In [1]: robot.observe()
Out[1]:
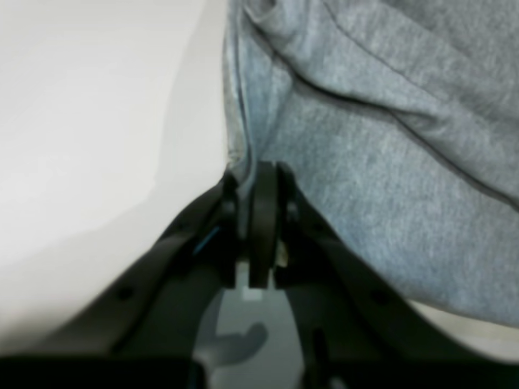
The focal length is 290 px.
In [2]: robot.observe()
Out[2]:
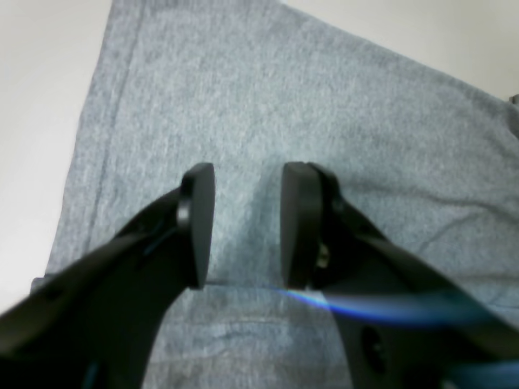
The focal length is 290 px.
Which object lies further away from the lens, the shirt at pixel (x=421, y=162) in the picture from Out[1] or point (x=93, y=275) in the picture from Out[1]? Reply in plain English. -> Looks like the shirt at pixel (x=421, y=162) in the picture from Out[1].
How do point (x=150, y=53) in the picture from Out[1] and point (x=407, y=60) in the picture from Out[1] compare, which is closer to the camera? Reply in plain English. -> The nearer one is point (x=150, y=53) in the picture from Out[1].
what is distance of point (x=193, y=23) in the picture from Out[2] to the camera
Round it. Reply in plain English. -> About 24 cm from the camera.
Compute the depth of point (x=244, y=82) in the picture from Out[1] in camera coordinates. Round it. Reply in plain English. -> Point (x=244, y=82) in the picture from Out[1] sits about 13 cm away.
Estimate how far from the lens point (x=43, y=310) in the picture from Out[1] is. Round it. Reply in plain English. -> I'd estimate 12 cm.
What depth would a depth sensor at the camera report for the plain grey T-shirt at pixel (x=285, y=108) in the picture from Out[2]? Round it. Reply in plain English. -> Close to 24 cm.
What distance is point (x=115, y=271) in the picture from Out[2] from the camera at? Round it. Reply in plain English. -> Somewhere near 7 cm.
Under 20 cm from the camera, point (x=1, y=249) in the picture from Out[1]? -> yes
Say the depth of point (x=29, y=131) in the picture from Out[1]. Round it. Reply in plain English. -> 12 cm, roughly.
